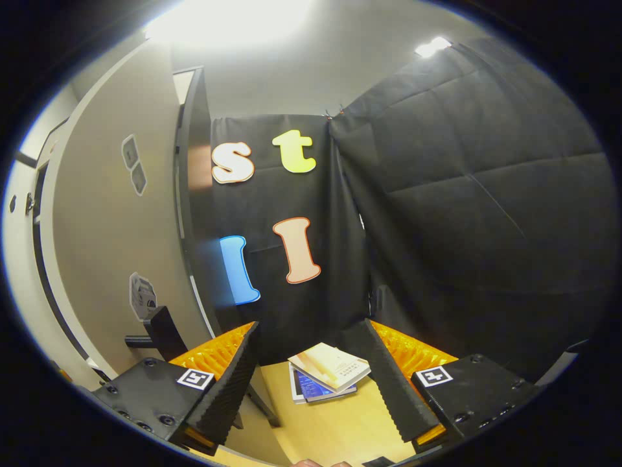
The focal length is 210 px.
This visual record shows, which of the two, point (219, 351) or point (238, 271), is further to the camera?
point (238, 271)

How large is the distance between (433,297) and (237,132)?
114.3 cm

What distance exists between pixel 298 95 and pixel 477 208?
4.009 feet

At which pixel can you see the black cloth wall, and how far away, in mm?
(477,207), 417 mm

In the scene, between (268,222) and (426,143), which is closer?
(426,143)

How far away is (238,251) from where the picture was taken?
2.248ft

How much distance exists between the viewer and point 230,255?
0.668m

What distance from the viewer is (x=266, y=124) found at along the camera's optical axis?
900 millimetres

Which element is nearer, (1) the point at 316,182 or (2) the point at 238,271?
(2) the point at 238,271

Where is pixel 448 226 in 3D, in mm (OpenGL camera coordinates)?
(410, 28, -516)

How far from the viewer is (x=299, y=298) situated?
81.6 cm

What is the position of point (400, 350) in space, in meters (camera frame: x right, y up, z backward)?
(0.052, -0.077, -0.093)

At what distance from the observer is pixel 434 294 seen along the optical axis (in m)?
0.609

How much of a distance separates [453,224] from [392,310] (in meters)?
0.555

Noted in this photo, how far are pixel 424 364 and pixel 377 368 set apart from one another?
3.4 centimetres

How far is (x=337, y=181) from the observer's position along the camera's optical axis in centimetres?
97.5

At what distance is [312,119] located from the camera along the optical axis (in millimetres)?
1003

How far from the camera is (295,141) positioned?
929mm
